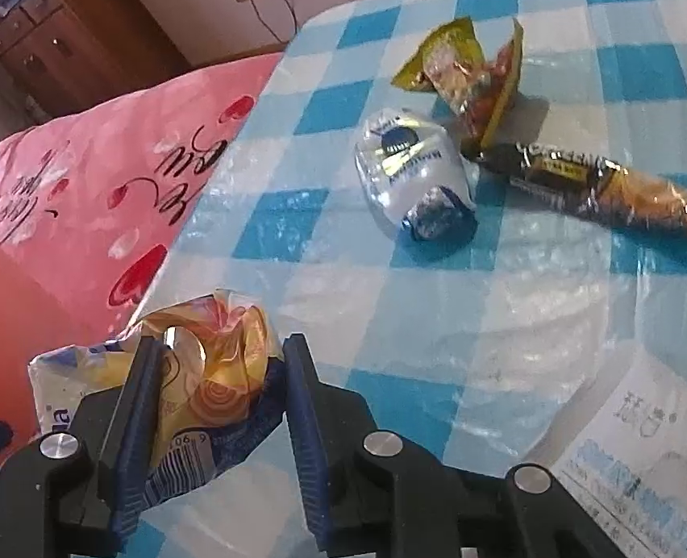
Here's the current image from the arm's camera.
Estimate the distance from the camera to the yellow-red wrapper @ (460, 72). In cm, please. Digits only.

25.5

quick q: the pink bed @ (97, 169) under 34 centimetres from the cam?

No

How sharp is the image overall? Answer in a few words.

Slightly soft and grainy

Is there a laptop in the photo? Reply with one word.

No

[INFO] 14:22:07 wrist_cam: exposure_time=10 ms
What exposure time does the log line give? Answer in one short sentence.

The log line gives an exposure time of 10 ms.

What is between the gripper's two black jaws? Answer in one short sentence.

A crumpled orange and blue wrapper is between the jaws.

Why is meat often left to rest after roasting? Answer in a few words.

So it keeps its juices

